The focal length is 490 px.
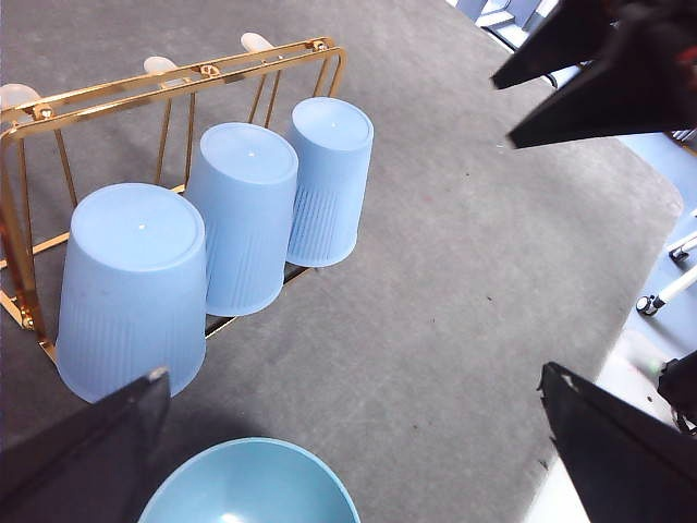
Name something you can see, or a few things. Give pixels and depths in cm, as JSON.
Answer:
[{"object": "rack", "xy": [164, 82], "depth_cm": 26.2}]

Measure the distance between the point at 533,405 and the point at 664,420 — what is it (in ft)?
0.501

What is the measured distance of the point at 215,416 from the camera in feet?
1.110

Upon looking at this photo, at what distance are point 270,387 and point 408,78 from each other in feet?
1.695

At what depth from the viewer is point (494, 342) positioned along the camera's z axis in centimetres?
47.1

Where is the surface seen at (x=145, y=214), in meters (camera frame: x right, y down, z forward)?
(-0.099, -0.023, 0.234)

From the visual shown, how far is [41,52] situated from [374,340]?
424 mm

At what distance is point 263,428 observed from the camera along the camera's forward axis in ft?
1.132

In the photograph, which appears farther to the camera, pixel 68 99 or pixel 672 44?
pixel 68 99

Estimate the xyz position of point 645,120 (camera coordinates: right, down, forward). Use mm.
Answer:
(118, -58, 204)

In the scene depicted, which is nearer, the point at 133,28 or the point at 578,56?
the point at 578,56

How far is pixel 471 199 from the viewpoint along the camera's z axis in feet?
1.950

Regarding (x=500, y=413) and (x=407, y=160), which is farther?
(x=407, y=160)

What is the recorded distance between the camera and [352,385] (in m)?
0.390

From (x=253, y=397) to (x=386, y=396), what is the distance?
0.106 meters

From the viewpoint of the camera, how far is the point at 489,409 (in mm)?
424

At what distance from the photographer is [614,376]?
1.648ft

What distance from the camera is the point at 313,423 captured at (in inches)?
14.17
